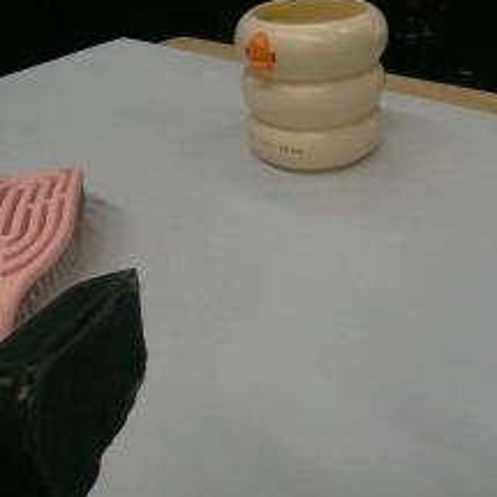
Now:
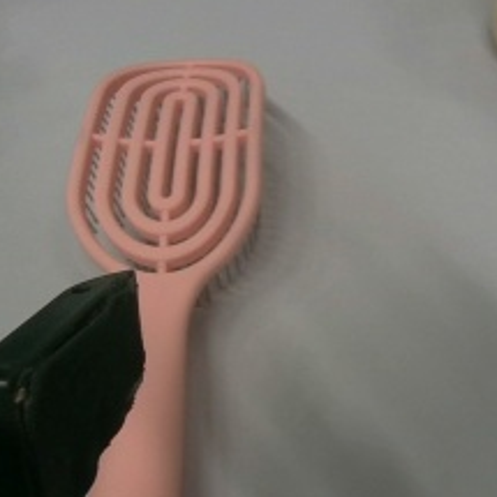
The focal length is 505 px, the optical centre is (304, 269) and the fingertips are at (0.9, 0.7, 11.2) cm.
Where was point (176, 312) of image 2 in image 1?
[7, 302]
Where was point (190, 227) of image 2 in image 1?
[21, 249]
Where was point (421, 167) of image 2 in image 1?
[204, 217]
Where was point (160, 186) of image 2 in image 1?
[1, 230]
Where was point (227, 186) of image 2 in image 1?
[50, 223]
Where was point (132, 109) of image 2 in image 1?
out of view
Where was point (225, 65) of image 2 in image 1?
[56, 170]
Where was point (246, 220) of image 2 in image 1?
[61, 237]
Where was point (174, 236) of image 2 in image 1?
[9, 256]
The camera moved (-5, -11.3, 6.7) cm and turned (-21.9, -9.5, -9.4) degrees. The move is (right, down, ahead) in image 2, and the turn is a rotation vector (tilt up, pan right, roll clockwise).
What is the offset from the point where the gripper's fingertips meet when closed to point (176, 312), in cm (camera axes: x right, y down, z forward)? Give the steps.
Same point in image 1: (7, 302)
Lens distortion: small
Without the rotation = (7, 302) rotated by (21.9, 9.5, 9.4) degrees = (110, 66)
Shift in y = 66 − 312 = -246 px
Pixels from centre = 66 − 269 = -203 px
Depth = (focal length × move down − pixels from centre × move ahead) / shift = (505 × (-11.3) − (-203) × 6.7) / (-246) = (-5706.5 − (-1360.1)) / (-246) = -4346.4 / (-246) = 17.7 cm
Right of the camera = (x − centre x) × depth / focal length = (176 − 304) × 17.7 / 505 = -4.5 cm
Down from the camera = (y − centre y) × depth / focal length = (312 − 269) × 17.7 / 505 = 1.5 cm
From the fingertips = (right, down, depth) − fingertips = (-4.5, 1.5, 17.7) − (0.9, 0.7, 11.2) = (-5.4, 0.8, 6.5) cm
Would the fingertips close on that exact spot? no
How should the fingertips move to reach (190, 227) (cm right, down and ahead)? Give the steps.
Same point in image 1: (21, 249)
Lens distortion: small
Without the rotation = (21, 249) rotated by (21.9, 9.5, 9.4) degrees = (123, 10)
Shift in y = 10 − 227 = -217 px
Pixels from centre = 10 − 269 = -259 px
Depth = (focal length × move down − pixels from centre × move ahead) / shift = (505 × (-11.3) − (-259) × 6.7) / (-217) = (-5706.5 − (-1735.3)) / (-217) = -3971.2 / (-217) = 18.3 cm
Right of the camera = (x − centre x) × depth / focal length = (190 − 304) × 18.3 / 505 = -4.1 cm
Down from the camera = (y − centre y) × depth / focal length = (227 − 269) × 18.3 / 505 = -1.5 cm
From the fingertips = (right, down, depth) − fingertips = (-4.1, -1.5, 18.3) − (0.9, 0.7, 11.2) = (-5.0, -2.2, 7.1) cm
Would the fingertips close on that exact spot? no
